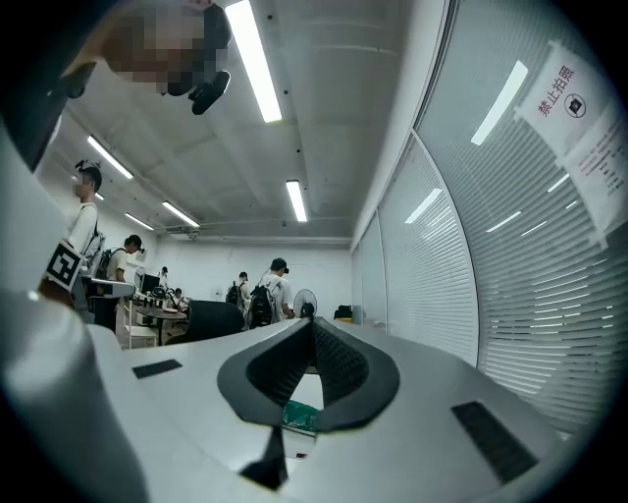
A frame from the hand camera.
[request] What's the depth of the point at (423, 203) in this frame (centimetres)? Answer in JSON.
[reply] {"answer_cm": 86.8}
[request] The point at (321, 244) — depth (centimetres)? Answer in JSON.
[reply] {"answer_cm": 433.0}
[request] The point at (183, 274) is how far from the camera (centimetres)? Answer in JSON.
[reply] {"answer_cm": 416.2}
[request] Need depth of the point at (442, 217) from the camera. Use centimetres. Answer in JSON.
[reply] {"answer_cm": 68.8}
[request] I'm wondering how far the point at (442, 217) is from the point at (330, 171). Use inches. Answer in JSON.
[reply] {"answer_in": 99.3}
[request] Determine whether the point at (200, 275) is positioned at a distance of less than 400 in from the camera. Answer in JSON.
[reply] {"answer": true}
